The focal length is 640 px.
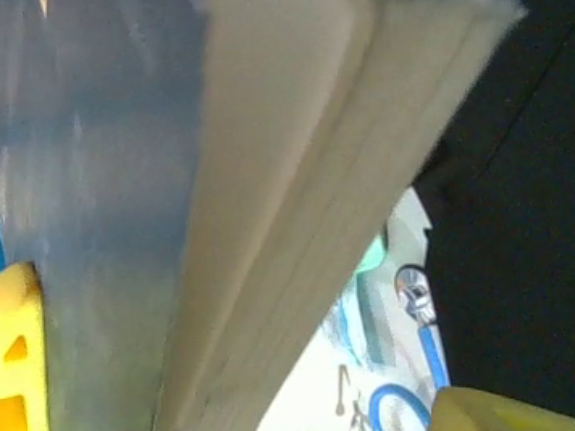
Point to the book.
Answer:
(167, 129)

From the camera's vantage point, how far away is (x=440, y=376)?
47.4 centimetres

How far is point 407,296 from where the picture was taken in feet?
1.574

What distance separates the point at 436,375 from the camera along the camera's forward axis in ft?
1.572

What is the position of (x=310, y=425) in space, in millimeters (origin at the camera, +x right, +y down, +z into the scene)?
(25, 242, 752)

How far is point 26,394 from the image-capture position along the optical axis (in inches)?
5.12

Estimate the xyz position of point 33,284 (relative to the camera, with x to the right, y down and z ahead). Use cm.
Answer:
(-5.4, 1.5, 13.0)

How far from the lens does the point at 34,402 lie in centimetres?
13.2

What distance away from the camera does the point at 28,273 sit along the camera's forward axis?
0.133 meters

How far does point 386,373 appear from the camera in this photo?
1.925 ft

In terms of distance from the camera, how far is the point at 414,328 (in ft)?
1.681
